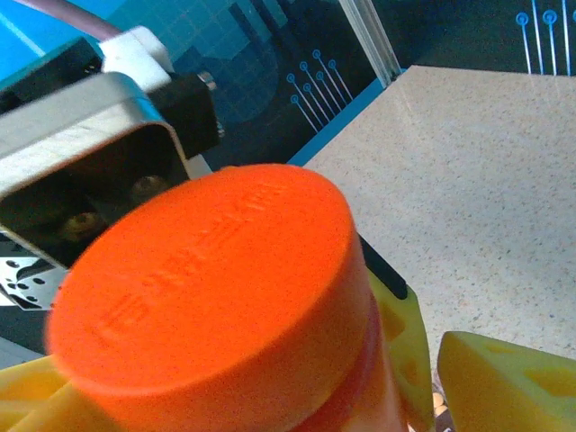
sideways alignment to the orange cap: 0.4 inches left
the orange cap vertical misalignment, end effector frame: 1.6 inches up
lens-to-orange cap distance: 1.7 inches
